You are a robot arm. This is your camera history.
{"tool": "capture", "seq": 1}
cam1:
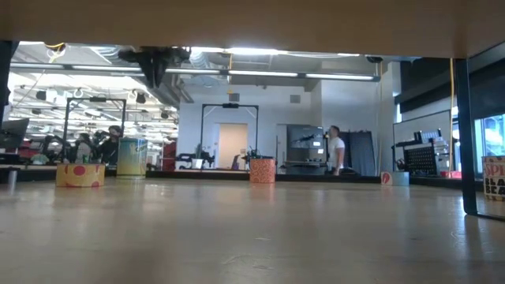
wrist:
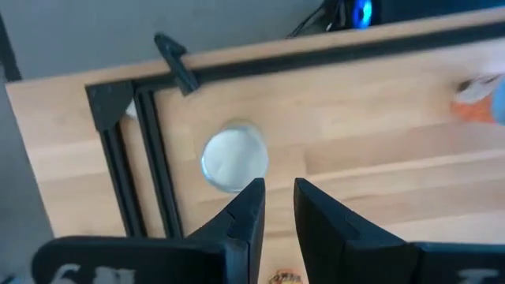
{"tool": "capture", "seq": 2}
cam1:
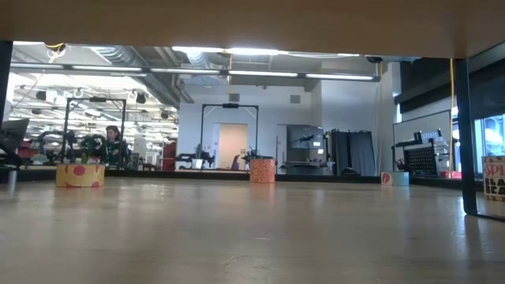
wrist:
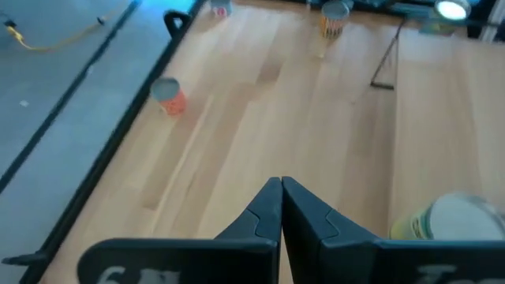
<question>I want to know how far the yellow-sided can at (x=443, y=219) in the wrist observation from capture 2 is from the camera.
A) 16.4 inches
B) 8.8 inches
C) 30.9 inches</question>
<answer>B</answer>
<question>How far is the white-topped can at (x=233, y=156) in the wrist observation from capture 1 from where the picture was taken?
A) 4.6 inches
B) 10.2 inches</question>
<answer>B</answer>
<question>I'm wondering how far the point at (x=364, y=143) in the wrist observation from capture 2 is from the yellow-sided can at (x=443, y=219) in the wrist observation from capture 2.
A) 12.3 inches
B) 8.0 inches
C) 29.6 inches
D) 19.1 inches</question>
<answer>A</answer>
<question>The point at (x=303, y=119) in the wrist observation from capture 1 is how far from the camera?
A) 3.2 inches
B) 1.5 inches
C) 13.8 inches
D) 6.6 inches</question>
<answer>C</answer>
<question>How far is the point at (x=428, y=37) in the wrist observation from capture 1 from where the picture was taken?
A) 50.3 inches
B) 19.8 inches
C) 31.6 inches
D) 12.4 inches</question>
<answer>D</answer>
